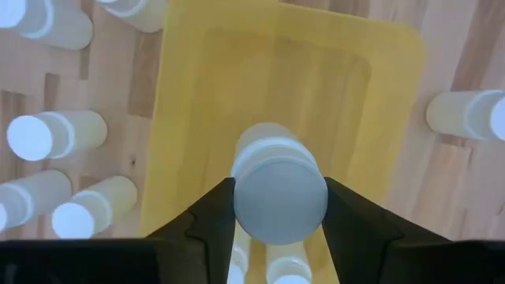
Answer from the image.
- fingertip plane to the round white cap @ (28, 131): 8.9 cm
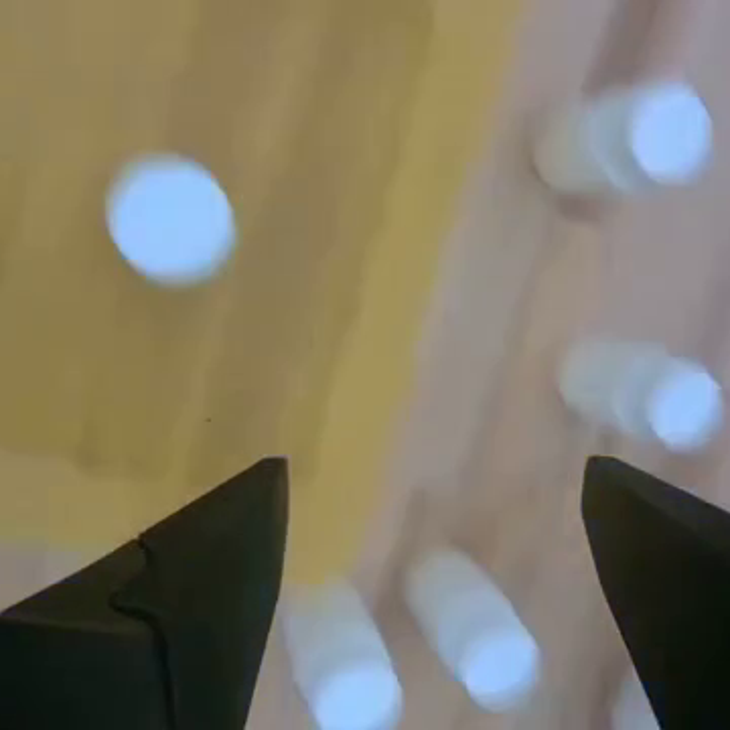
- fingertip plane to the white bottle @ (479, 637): 12.1 cm
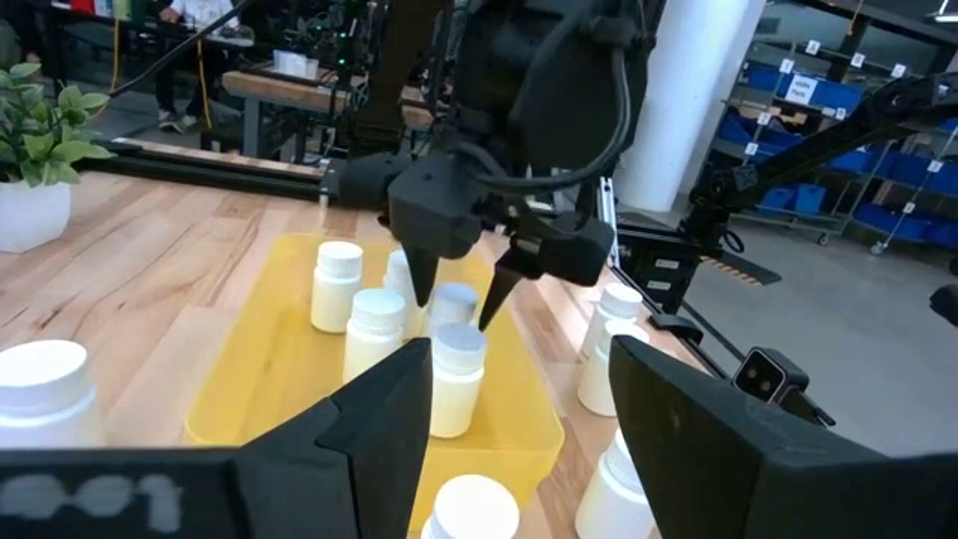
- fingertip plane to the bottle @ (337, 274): 27.1 cm
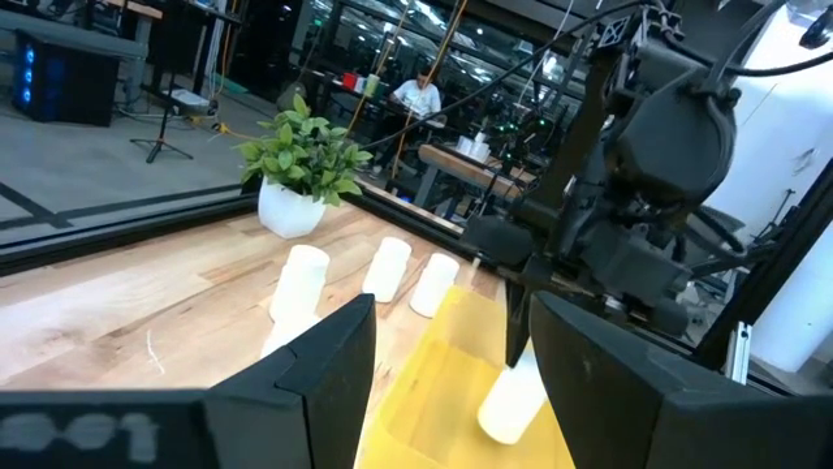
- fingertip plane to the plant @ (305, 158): 41.8 cm
